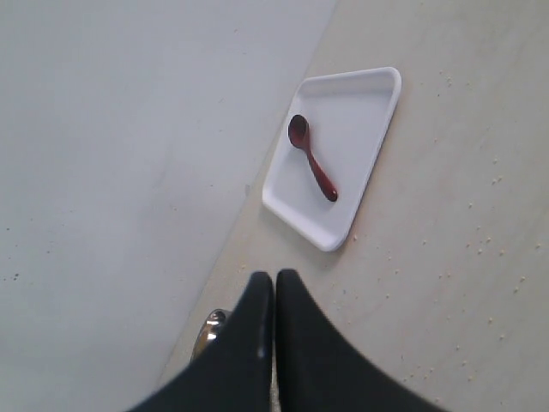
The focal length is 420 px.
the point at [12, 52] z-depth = 56 cm
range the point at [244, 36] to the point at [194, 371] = 60 cm
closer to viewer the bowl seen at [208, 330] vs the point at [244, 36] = The bowl seen at [208, 330]
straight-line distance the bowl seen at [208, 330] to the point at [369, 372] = 49 cm
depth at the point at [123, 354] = 84 cm
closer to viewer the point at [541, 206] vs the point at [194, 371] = The point at [194, 371]
